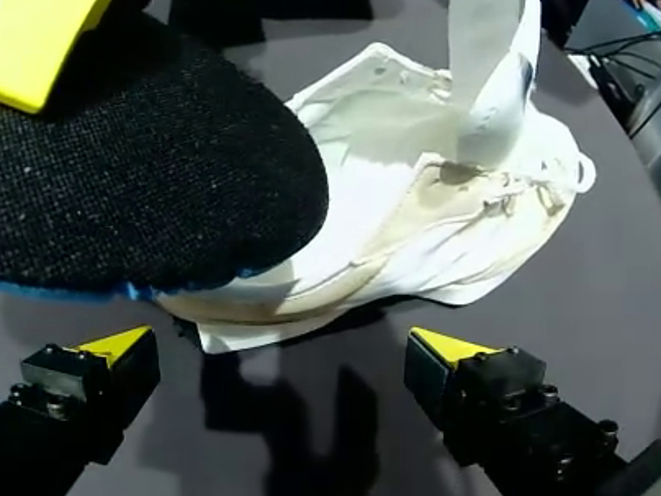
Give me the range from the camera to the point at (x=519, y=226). Roughly 6.6 in.
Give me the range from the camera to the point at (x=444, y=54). Roughly 11.3 in.
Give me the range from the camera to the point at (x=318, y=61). Roughly 10.7 in.
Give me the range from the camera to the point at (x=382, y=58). Roughly 4.7 in.
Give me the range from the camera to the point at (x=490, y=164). Roughly 4.5 in.
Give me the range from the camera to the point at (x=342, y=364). Roughly 7.6 in.
